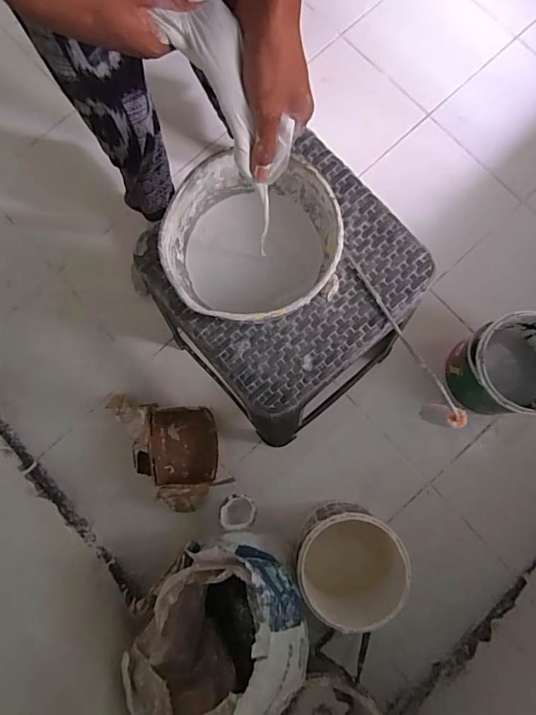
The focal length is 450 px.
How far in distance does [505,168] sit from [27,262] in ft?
3.810

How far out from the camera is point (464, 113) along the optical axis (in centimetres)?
109.3

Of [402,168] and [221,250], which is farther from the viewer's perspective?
[402,168]

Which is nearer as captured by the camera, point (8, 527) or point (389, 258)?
point (389, 258)

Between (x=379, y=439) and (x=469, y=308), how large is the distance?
353 millimetres

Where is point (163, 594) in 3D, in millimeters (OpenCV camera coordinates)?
(-152, 345, 655)

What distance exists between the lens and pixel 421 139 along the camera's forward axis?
1.103 m

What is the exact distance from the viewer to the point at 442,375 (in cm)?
97.1

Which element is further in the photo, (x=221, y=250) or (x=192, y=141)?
(x=192, y=141)

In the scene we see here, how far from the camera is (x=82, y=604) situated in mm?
769

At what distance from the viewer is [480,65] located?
113.2 centimetres

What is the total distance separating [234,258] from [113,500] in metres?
0.689

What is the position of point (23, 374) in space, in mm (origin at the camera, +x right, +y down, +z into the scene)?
(-551, 39, 1014)

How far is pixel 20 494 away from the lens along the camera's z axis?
86.0 cm

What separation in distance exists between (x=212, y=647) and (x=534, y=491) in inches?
27.18

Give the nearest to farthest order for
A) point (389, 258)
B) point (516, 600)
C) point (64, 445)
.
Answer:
point (389, 258) < point (516, 600) < point (64, 445)

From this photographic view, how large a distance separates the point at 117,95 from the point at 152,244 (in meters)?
0.338

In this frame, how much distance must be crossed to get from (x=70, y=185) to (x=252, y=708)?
110.3cm

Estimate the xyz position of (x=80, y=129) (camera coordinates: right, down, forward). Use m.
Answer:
(-0.454, -0.551, 1.087)

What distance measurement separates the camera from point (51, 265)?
1.074 m

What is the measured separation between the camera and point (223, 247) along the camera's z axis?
546 mm

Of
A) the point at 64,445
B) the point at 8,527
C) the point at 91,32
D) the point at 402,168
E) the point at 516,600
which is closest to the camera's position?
the point at 91,32

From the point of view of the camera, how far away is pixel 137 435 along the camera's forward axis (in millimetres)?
897
